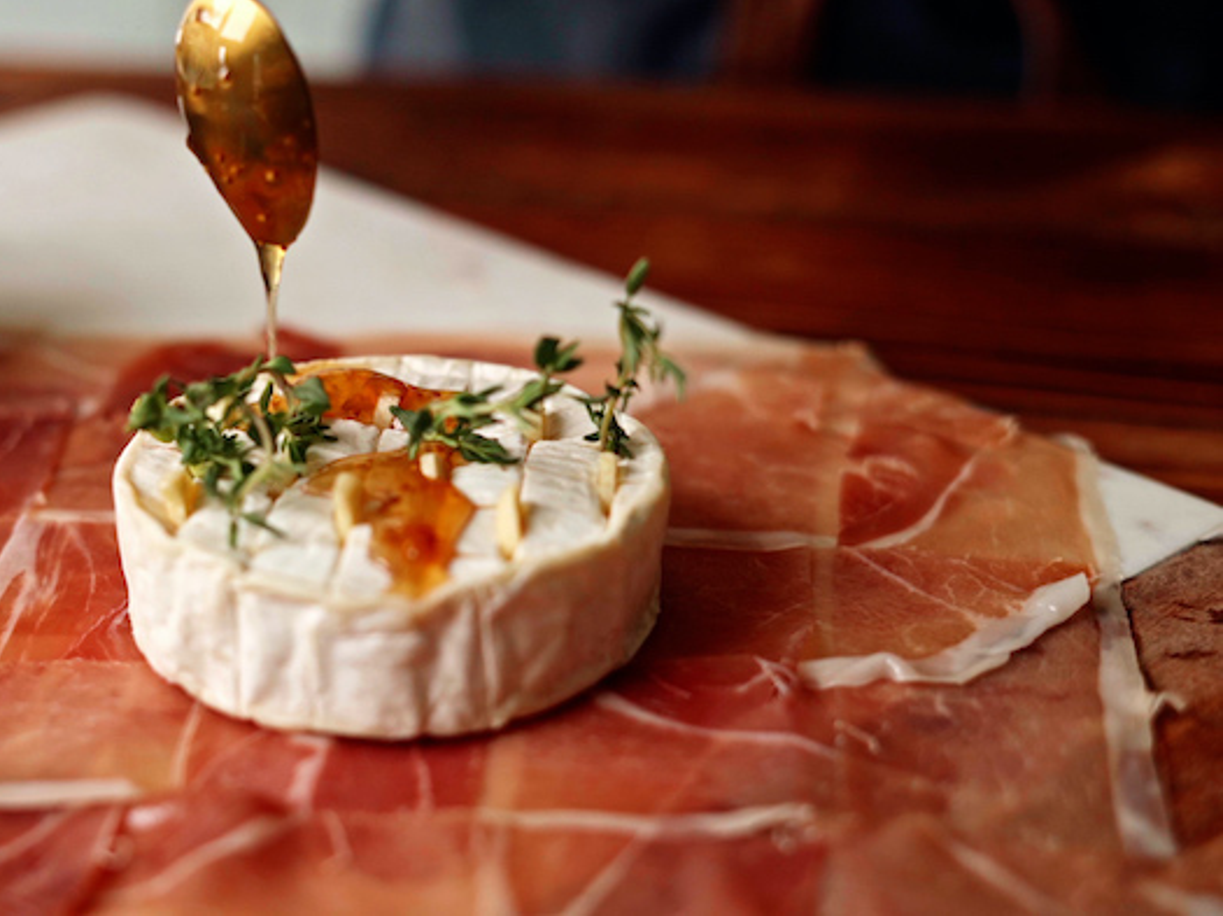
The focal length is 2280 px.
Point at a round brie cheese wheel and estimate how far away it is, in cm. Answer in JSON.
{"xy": [362, 618], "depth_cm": 45.8}
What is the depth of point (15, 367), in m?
0.65
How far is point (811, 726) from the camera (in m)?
0.48
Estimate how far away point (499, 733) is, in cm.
48.0
